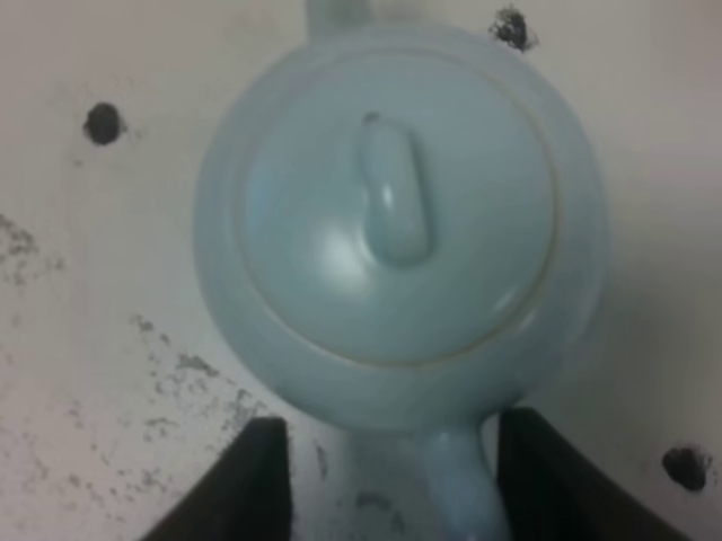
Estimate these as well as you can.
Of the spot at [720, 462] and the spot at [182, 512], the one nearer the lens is the spot at [182, 512].
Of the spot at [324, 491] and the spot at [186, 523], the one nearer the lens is the spot at [186, 523].
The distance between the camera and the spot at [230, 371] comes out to 17.0 cm.
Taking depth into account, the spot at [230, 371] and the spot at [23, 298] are 5.6 cm apart.
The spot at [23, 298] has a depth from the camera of 17.4 cm.
